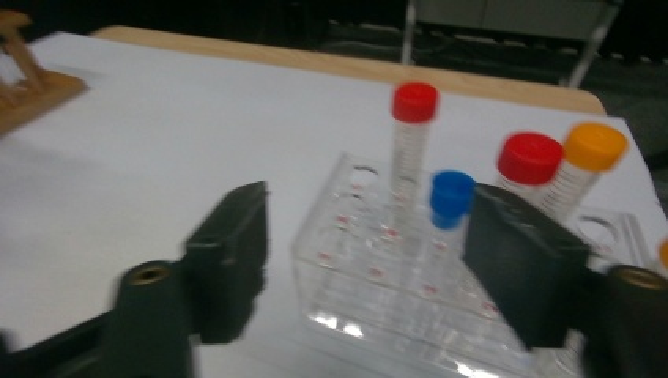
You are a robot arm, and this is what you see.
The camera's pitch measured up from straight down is 45 degrees.
